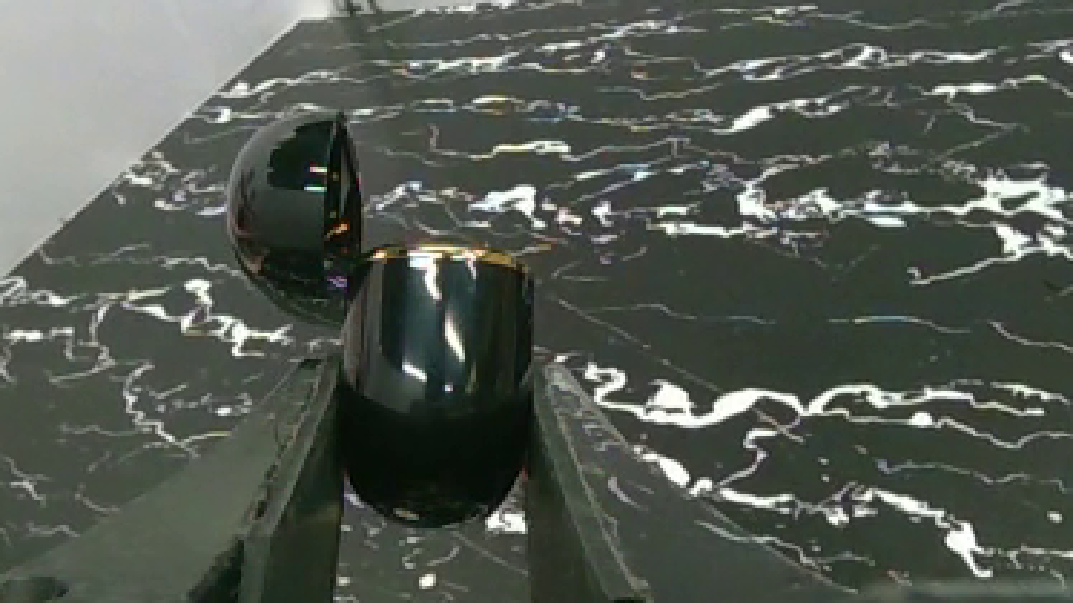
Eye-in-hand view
Compute the real length of the small glossy dark earbud at (291,196). approximately 1 inch
i need the depth for the small glossy dark earbud at (291,196) approximately 5 inches
Is the small glossy dark earbud at (291,196)'s width bigger than 1.3 inches? no
